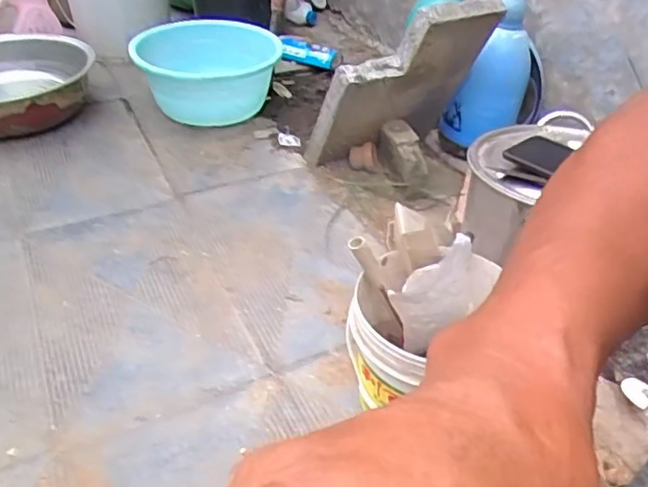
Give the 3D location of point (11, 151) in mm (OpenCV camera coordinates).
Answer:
(-603, -178, 1190)

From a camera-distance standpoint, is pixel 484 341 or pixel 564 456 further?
pixel 484 341

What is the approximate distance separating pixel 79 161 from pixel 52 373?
0.510 metres

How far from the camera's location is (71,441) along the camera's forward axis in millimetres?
759

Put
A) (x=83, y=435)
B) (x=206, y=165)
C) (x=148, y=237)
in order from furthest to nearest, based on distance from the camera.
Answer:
(x=206, y=165)
(x=148, y=237)
(x=83, y=435)

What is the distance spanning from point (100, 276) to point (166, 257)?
0.358 ft

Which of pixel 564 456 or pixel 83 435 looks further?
pixel 83 435

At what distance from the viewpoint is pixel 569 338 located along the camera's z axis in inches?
6.67

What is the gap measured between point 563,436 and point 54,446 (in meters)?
0.751

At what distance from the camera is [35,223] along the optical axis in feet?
3.527

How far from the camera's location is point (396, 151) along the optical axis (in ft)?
4.007

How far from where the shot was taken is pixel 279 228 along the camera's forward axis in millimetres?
1145

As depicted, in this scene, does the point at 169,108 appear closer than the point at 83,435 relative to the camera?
No

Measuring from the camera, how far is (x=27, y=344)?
2.852ft

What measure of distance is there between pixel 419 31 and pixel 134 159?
2.014 feet

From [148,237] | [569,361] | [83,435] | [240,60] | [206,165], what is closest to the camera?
[569,361]

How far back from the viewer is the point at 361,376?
0.753 metres

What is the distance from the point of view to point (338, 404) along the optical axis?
841 millimetres

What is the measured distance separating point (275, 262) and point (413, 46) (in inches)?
17.42

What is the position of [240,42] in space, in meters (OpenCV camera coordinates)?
(-0.195, -0.472, 1.447)

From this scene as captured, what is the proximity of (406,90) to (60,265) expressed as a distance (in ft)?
2.246

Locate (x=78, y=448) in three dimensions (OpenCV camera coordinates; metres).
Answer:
(-0.301, 0.251, 0.753)

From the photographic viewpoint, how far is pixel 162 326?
0.930 m
